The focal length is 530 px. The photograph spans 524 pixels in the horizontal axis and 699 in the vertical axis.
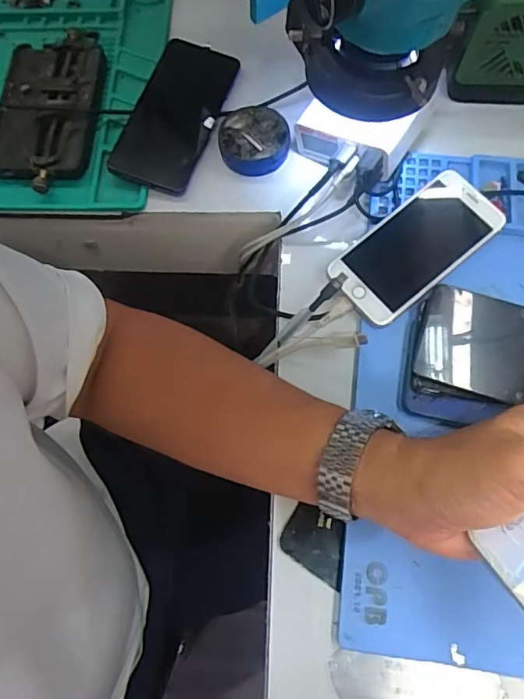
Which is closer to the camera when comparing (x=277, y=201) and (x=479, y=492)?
(x=479, y=492)

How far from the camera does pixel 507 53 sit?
0.421 m

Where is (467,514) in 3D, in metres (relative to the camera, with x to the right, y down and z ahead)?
(0.102, 0.082, 0.269)

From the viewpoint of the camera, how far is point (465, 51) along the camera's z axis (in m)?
0.418

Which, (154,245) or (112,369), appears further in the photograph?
(154,245)

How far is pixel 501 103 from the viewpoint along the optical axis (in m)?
0.473

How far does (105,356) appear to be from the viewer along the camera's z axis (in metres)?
0.372

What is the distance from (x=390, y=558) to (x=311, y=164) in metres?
0.319

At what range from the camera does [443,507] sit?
0.275m

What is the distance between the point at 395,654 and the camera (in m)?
0.336

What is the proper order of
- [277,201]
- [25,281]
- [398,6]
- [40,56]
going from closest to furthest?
[398,6] < [25,281] < [277,201] < [40,56]

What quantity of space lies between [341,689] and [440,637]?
69mm

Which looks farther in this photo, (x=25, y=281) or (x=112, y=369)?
(x=112, y=369)

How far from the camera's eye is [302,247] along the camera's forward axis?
43.7 cm

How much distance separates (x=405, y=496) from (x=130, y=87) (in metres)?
0.438

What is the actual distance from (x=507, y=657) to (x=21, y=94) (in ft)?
1.937

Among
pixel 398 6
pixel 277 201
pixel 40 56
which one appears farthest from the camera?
pixel 40 56

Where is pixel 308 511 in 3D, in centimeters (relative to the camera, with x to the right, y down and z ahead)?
(3.2, 11.1, 36.8)

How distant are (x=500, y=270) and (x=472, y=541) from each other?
0.707ft

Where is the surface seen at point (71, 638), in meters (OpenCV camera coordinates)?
(-0.126, 0.190, 0.352)

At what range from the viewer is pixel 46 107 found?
0.459 meters

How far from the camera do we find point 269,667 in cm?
34.6

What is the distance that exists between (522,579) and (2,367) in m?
0.298
